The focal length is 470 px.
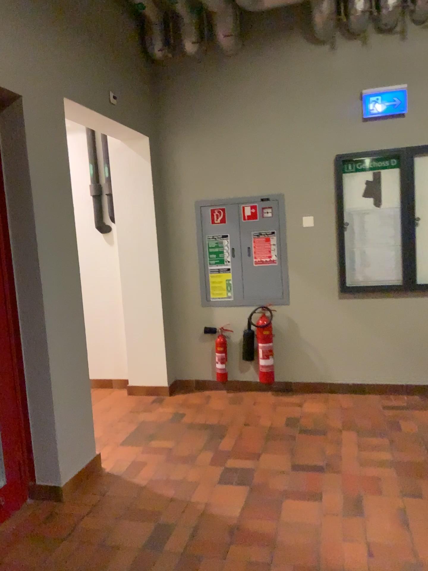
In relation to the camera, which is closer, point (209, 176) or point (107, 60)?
point (107, 60)

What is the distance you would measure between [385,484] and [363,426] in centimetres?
76

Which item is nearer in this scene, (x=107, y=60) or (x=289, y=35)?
(x=107, y=60)

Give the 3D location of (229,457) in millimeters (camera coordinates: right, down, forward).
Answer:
(106, 1135, 3021)

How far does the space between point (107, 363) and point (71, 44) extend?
286 cm

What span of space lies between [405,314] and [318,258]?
2.72ft

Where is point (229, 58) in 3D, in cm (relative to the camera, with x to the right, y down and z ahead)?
(14, -186, 399)

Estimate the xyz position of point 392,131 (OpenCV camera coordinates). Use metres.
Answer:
(1.42, -1.17, 3.74)

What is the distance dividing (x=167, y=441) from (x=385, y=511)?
1509mm

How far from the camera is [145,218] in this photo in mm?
4176

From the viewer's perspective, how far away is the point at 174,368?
4.43m

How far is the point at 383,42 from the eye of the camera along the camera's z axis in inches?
145

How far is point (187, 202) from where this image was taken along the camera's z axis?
4.25 metres

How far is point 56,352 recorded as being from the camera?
2643mm

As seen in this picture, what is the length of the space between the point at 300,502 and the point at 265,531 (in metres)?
0.30

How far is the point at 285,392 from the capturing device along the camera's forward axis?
408 centimetres

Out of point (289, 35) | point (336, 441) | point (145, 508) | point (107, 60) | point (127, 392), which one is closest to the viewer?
point (145, 508)

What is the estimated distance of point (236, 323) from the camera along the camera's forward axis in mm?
4246

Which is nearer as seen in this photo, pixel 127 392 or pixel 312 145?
pixel 312 145

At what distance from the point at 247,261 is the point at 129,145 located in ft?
4.68

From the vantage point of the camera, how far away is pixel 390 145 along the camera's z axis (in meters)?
3.75

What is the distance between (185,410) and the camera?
3.86m

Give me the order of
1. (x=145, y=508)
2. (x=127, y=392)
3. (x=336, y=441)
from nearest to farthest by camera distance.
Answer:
(x=145, y=508), (x=336, y=441), (x=127, y=392)
